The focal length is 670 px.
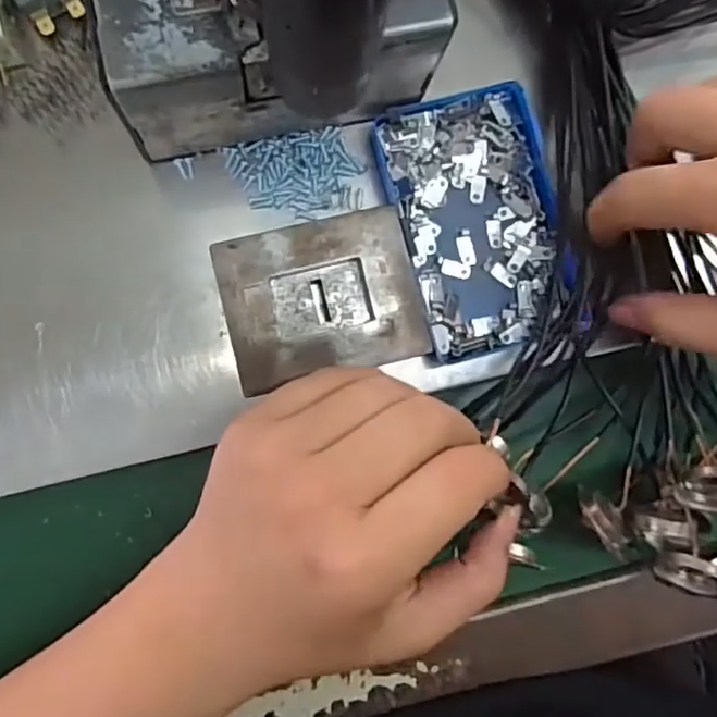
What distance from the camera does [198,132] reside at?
10.23 inches

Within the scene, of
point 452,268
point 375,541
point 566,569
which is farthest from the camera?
point 566,569

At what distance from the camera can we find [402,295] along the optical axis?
27.4 centimetres

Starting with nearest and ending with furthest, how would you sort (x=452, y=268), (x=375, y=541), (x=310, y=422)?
(x=375, y=541)
(x=310, y=422)
(x=452, y=268)

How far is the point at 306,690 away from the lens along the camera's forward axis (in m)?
0.312

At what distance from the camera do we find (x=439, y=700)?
0.316 meters

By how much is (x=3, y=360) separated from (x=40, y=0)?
6.22 inches

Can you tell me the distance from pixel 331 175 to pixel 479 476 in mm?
154

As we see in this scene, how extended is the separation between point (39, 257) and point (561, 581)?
0.286m

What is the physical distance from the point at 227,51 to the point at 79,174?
0.356 feet

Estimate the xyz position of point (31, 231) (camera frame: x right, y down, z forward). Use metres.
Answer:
(-0.145, -0.057, 0.284)

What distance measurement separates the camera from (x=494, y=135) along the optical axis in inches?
11.71

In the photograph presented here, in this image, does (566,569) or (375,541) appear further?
(566,569)

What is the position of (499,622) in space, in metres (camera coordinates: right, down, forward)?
(0.065, 0.123, 0.327)

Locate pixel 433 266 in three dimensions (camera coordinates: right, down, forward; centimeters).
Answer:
(3.3, -4.2, 29.9)

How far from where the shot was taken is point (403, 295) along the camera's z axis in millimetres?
274

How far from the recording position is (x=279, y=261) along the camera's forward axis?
271 millimetres

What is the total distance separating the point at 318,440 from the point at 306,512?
23 mm

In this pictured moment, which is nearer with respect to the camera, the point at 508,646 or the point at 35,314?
the point at 35,314

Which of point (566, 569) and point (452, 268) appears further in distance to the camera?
point (566, 569)

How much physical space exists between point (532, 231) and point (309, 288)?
0.344ft

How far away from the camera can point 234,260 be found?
0.268 meters

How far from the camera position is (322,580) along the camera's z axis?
0.198 m
